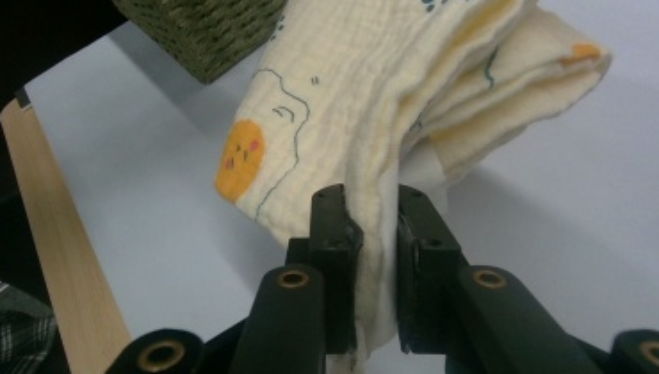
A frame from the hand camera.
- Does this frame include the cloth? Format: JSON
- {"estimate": true}
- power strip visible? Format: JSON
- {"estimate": false}
